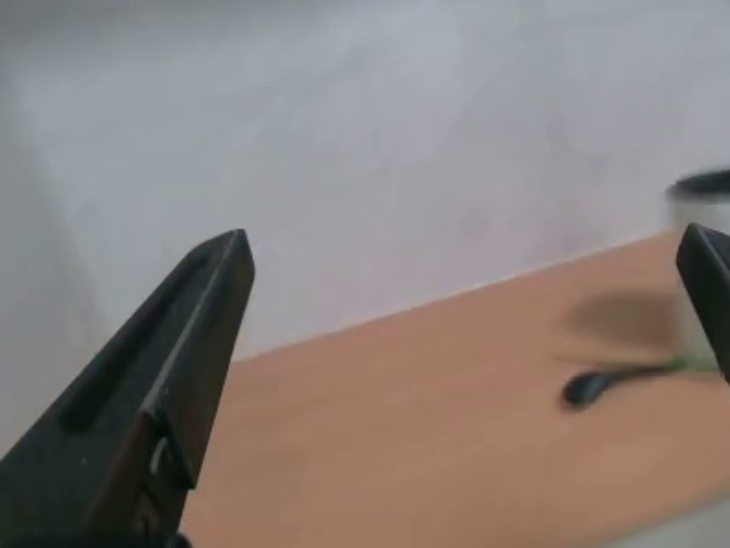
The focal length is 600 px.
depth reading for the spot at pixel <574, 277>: 0.891 m
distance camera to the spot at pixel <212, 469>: 0.612 m
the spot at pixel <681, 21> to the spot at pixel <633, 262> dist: 0.362 m
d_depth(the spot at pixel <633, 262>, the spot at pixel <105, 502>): 0.826 m
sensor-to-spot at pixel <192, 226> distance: 0.829 m
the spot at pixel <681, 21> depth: 0.832 m
